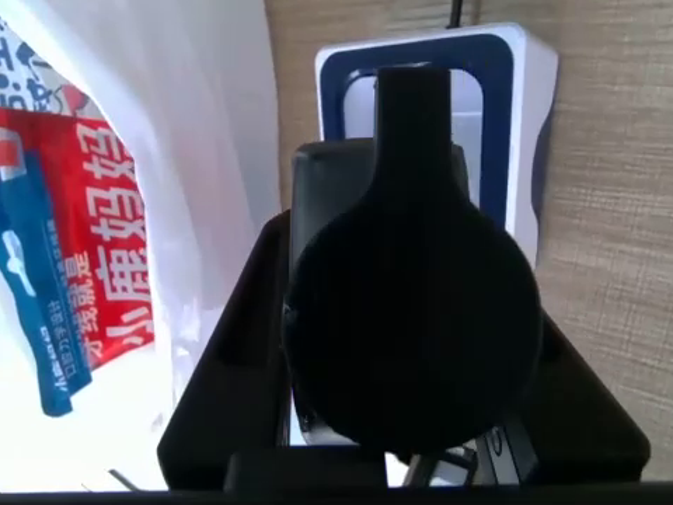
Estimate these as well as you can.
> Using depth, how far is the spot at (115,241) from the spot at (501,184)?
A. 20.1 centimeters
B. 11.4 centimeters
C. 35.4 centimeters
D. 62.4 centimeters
A
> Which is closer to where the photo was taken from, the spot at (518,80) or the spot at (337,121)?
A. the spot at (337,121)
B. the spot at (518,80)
B
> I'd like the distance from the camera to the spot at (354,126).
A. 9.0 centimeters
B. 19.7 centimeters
B
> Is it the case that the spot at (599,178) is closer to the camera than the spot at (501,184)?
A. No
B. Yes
A
